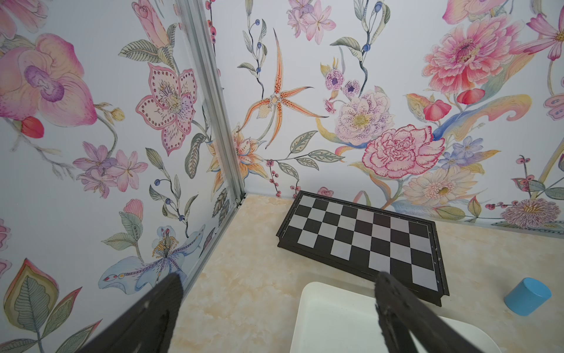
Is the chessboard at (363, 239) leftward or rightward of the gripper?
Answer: Right.
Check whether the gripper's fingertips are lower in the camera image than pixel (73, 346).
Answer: No.
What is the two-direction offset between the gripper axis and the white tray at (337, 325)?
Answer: 97mm right / 274mm down.
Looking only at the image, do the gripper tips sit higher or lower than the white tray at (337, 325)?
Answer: Higher.
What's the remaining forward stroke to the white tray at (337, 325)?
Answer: 124mm.
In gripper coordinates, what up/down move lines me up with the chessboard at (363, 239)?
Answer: 218mm down.
